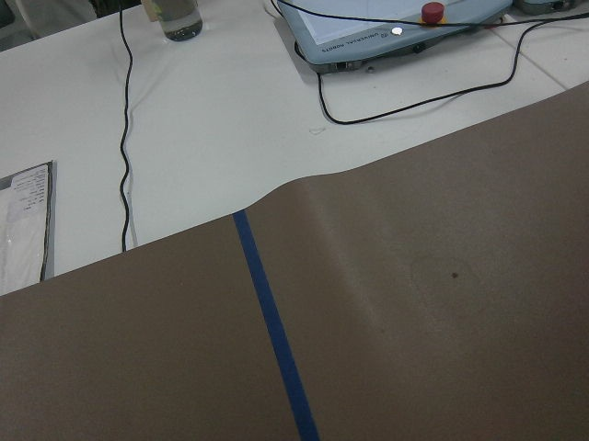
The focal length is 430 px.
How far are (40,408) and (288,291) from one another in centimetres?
17.5

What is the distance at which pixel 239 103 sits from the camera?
1.960ft

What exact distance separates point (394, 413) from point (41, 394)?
22.4cm

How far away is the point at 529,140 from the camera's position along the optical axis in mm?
333

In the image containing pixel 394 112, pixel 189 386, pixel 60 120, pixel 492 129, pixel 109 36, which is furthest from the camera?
pixel 109 36

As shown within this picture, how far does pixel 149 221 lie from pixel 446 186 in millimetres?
332

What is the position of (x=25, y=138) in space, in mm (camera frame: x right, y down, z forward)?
(-400, -126, 632)

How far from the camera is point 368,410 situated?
0.238m

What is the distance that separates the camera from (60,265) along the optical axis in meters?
0.477

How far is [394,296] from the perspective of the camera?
0.276 m

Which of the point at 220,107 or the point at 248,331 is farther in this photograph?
the point at 220,107

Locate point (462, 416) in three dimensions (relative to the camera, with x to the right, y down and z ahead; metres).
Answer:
(0.090, 0.104, 0.228)

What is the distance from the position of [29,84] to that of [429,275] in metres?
0.746

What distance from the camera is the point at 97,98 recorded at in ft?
2.179

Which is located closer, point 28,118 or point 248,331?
point 248,331

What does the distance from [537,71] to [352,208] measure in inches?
15.00

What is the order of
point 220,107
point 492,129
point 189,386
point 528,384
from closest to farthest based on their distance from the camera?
point 528,384, point 189,386, point 492,129, point 220,107

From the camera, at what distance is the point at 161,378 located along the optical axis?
270 mm

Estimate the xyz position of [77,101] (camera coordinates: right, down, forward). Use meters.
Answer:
(-0.340, -0.190, 0.668)

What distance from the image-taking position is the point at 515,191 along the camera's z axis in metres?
0.307

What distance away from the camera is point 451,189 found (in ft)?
1.044

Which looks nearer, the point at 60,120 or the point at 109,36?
the point at 60,120

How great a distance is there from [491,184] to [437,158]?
46 mm
